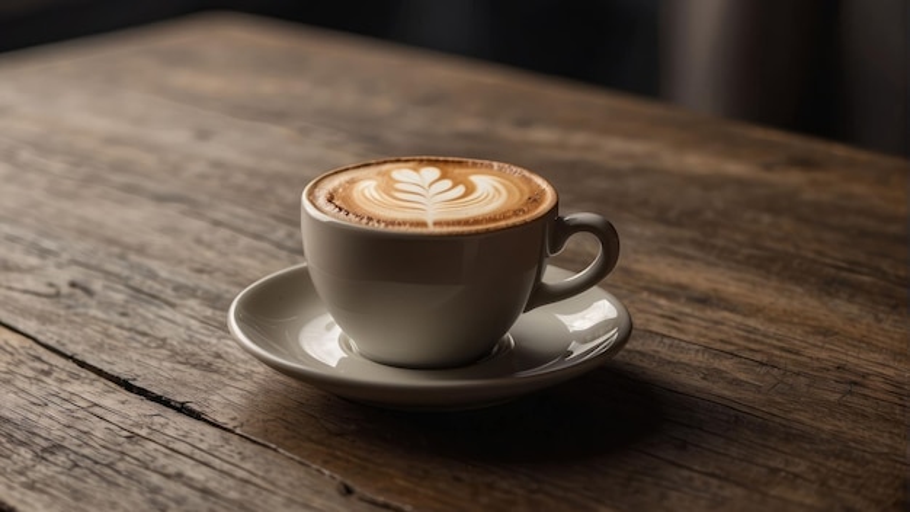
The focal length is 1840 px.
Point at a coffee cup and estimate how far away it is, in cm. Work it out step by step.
Location: (438, 253)
Edges: (307, 259), (618, 248)
Size in pixels = √((618 - 307)² + (259 - 248)²) = 311 px
True size ≈ 11.4 cm
Depth = focal length · true size / size in pixels = 1840 · 11.4 / 311 = 67.4 cm
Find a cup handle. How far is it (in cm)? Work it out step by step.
Location: (590, 271)
Edges: (529, 310), (605, 218)
Size in pixels = √((605 - 529)² + (310 - 218)²) = 119 px
True size ≈ 4.5 cm
Depth = focal length · true size / size in pixels = 1840 · 4.5 / 119 = 69.6 cm
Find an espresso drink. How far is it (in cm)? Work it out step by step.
Location: (433, 195)
Edges: (308, 195), (556, 195)
Size in pixels = 556 - 308 = 248 px
True size ≈ 9.3 cm
Depth = focal length · true size / size in pixels = 1840 · 9.3 / 248 = 69.0 cm
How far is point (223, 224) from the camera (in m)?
0.884
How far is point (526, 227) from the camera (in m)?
0.665
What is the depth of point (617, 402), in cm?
68.4
